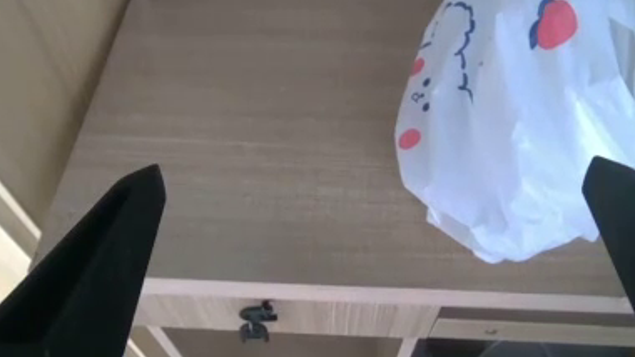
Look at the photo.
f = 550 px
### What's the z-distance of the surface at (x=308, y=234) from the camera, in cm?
Approximately 42.7cm.

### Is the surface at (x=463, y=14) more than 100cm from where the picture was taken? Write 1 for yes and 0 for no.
0

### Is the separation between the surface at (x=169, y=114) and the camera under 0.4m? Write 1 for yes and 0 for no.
0

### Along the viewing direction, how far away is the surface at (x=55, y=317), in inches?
Approximately 3.4in.

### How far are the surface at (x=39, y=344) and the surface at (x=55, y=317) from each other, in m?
Approximately 0.006m.

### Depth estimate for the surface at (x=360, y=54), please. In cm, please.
Approximately 54.9cm.

